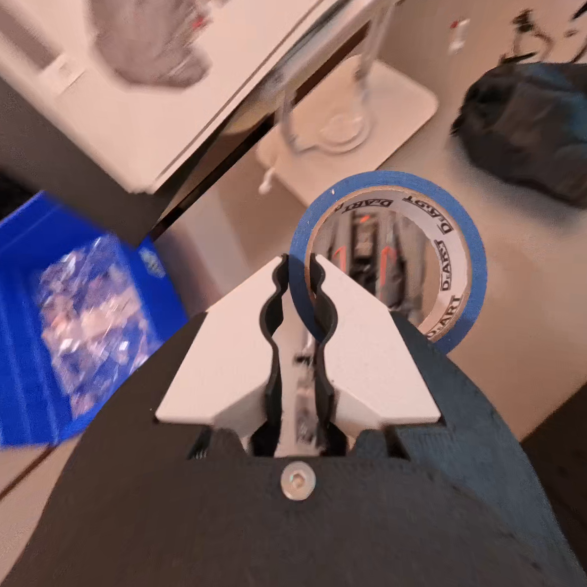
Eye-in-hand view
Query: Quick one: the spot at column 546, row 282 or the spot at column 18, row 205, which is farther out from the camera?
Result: the spot at column 18, row 205
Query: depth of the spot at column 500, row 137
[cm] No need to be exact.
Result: about 29 cm
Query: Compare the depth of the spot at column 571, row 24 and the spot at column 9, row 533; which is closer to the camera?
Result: the spot at column 571, row 24
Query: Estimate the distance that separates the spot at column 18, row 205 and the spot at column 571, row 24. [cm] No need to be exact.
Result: about 242 cm
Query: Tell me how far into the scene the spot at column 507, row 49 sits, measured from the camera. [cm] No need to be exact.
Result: about 36 cm
